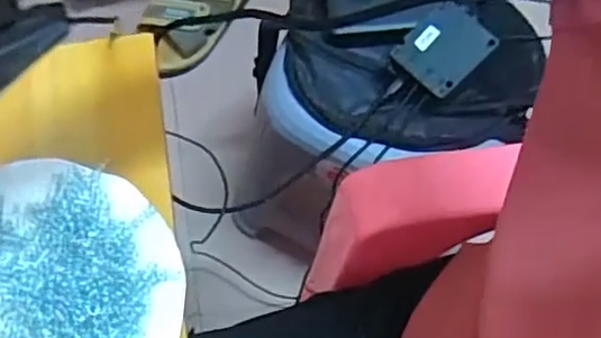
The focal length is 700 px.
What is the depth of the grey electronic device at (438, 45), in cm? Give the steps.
Edges: (413, 78), (475, 15)
True span ≈ 8.6 cm
Span in the image = √((475 - 413)² + (78 - 15)²) = 88 px
Distance from the camera = focal length · true span / span in the image = 700 · 8.6 / 88 = 68.4 cm
